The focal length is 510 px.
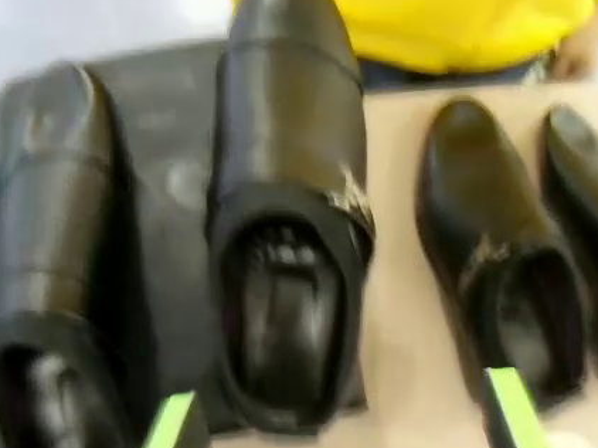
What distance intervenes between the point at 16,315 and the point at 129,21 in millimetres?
1442

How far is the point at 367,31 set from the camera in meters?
0.473

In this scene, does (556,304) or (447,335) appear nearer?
(556,304)

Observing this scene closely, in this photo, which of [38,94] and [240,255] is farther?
[38,94]

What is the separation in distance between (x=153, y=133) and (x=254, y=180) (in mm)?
121

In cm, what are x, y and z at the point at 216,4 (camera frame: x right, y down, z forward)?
(-25.8, -66.2, 145.5)

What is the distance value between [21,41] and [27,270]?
1.522 meters

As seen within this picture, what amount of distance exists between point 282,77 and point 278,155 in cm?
5.1

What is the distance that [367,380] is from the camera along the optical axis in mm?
375

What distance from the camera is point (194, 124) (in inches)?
12.05

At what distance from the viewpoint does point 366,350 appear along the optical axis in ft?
1.250

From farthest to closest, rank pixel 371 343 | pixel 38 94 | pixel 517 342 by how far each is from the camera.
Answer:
1. pixel 371 343
2. pixel 517 342
3. pixel 38 94

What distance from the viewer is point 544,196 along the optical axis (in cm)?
42.6

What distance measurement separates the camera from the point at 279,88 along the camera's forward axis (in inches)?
9.54

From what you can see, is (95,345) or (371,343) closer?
(95,345)

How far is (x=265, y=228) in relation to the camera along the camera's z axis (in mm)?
223

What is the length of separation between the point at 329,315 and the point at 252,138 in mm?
86

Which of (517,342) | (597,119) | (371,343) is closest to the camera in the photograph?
(517,342)

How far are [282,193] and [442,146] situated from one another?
238 mm

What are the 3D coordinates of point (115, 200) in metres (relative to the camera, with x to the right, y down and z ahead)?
(-0.100, -0.013, 0.268)

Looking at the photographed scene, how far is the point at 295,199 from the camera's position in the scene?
0.206 meters

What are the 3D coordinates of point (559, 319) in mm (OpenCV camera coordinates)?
(178, 65, 318)

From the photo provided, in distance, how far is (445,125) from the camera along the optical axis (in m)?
0.413
